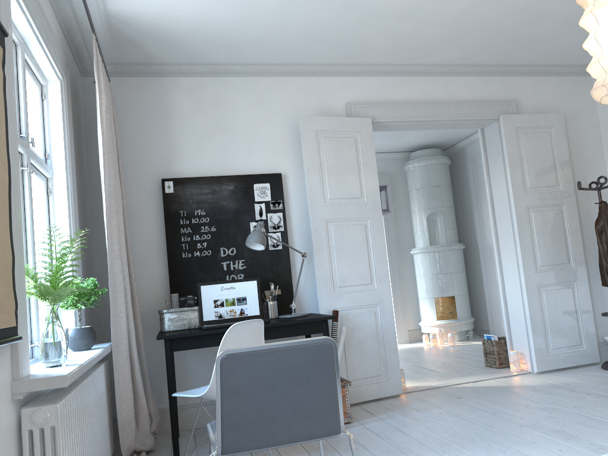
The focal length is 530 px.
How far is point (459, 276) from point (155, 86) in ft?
16.0

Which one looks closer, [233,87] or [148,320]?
[148,320]

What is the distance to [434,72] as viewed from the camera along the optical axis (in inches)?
187

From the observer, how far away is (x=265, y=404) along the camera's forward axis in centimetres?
180

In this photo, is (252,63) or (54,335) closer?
(54,335)

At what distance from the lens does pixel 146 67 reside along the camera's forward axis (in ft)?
13.5

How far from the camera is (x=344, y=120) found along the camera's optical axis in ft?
14.5

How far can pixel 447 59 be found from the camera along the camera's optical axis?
182 inches

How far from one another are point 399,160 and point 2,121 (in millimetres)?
6667

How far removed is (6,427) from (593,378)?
13.8ft

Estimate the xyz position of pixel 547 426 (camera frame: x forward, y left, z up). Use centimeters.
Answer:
(314, -145, -113)

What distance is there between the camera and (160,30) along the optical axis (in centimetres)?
363

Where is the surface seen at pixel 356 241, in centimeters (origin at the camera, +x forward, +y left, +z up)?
(432, -43, -4)

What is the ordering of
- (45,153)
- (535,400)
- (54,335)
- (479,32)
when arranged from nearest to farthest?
(54,335) < (45,153) < (535,400) < (479,32)

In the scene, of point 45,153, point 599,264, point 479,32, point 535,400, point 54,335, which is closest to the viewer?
point 54,335

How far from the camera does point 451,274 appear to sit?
726cm

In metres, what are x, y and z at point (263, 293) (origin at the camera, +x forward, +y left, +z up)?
(4.15, 0.32, -0.44)

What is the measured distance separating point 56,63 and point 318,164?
202 centimetres

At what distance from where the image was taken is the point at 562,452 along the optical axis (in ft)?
8.86

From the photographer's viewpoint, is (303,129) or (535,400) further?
(303,129)

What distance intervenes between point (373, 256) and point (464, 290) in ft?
11.2

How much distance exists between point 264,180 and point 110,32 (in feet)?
5.00

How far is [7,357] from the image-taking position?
181cm
